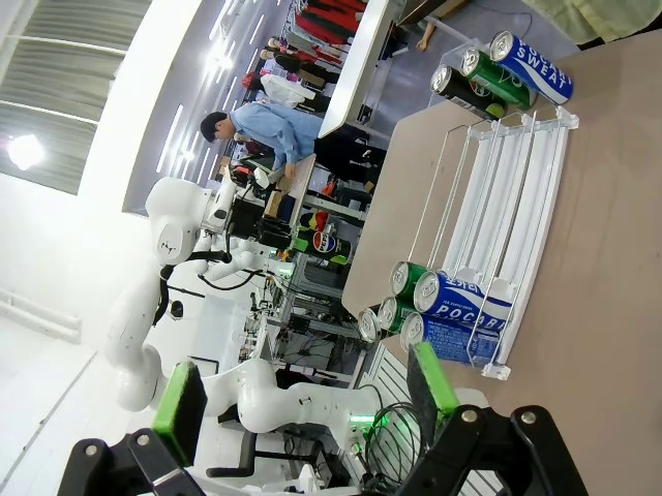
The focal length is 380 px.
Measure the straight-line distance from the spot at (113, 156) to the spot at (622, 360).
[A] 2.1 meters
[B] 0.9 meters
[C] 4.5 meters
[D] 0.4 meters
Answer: [C]
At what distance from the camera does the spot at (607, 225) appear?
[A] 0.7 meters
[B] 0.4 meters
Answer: [B]
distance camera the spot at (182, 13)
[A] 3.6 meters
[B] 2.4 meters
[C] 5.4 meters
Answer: [A]
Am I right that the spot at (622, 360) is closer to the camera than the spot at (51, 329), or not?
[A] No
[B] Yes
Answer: [B]
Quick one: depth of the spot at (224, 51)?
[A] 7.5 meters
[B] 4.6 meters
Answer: [B]
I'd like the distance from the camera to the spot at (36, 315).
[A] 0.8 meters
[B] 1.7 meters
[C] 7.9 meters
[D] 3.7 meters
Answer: [D]
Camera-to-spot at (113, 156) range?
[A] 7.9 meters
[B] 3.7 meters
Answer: [B]
